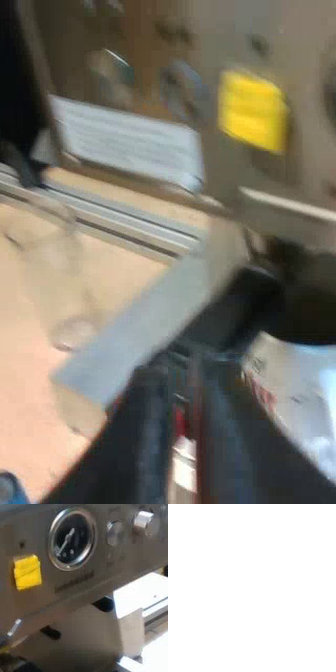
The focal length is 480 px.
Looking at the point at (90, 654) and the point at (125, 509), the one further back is the point at (90, 654).
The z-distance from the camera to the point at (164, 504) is 396 mm.
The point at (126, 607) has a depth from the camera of 657 mm.
